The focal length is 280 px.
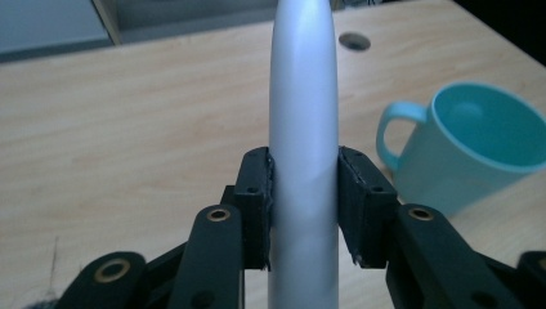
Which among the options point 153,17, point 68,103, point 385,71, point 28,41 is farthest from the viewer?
point 153,17

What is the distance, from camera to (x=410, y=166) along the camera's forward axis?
0.25 meters

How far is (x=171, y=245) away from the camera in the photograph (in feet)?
0.79

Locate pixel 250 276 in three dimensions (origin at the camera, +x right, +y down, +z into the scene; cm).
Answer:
(-1.9, 10.0, 23.0)

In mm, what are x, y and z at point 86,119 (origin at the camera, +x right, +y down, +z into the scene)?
(-211, -40, 314)

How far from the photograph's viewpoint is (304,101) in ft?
0.28

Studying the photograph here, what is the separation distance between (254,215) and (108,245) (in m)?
0.22

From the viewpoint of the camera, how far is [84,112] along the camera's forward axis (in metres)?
0.32

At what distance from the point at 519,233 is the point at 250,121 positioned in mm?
290

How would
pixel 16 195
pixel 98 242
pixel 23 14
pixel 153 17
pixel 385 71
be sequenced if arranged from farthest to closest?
pixel 153 17
pixel 23 14
pixel 385 71
pixel 16 195
pixel 98 242

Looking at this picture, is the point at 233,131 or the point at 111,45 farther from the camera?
the point at 111,45

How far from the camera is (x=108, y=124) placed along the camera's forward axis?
312mm

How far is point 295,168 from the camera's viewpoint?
0.285 ft

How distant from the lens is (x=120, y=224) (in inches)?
9.79

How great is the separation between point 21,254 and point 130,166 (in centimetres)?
10.9

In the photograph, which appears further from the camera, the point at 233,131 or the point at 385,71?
the point at 385,71

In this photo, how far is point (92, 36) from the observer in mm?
1176

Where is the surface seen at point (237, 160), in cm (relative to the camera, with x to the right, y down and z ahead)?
(-3.7, 0.6, 29.3)

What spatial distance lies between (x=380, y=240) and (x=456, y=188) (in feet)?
0.62

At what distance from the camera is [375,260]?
77 mm

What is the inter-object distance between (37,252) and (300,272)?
255mm

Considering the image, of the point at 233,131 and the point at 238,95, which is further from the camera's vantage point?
the point at 238,95

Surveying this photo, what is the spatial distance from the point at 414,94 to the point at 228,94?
0.790ft
